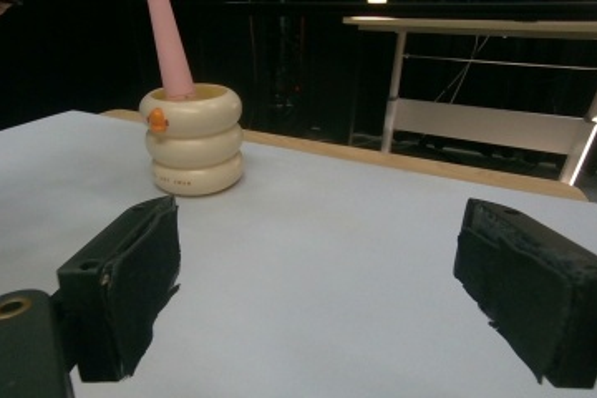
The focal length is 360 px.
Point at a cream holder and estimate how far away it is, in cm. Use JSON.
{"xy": [194, 133], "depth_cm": 34.2}
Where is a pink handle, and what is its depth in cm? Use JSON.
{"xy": [174, 73], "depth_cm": 35.4}
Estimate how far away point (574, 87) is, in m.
1.58
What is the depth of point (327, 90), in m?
1.96
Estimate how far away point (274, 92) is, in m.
1.89
